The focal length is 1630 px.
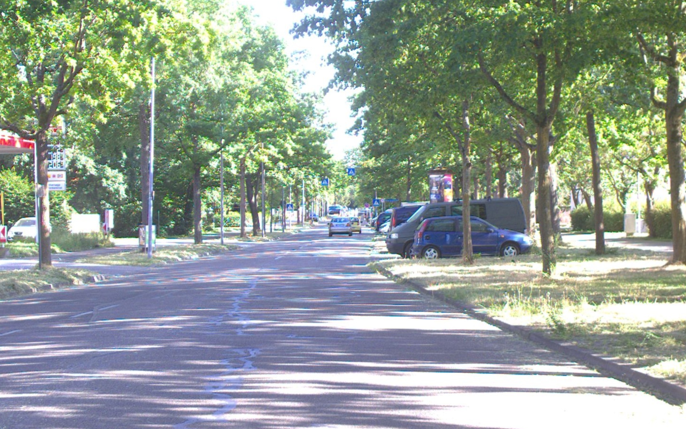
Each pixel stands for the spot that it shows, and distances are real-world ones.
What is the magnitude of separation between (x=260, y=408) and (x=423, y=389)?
7.12ft

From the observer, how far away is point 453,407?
511 inches

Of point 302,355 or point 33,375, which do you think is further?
point 302,355

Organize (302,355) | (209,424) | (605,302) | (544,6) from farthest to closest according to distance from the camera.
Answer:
(544,6)
(605,302)
(302,355)
(209,424)

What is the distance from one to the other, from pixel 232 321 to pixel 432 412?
33.8ft

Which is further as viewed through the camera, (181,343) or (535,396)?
(181,343)

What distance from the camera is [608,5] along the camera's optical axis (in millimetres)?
31522

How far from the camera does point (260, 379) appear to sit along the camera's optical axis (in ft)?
48.6

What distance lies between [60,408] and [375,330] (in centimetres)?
906

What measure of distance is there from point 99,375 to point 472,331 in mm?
7167

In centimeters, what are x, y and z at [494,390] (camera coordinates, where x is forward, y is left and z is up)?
(1423, -132, -153)

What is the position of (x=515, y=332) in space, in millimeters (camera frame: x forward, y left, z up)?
(21209, -2243, -1520)

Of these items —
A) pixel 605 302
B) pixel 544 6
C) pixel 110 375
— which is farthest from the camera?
pixel 544 6

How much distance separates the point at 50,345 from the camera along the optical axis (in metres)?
19.3

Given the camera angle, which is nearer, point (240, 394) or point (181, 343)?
point (240, 394)

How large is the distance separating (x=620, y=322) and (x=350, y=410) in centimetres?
942

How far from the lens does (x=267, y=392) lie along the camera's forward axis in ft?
45.0

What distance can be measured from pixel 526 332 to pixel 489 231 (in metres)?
29.6

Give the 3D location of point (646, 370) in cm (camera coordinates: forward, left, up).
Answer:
(1532, -284, -145)

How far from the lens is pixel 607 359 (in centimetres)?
1680

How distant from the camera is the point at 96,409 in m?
12.6

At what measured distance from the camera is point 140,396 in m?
13.4

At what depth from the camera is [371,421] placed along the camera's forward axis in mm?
12048
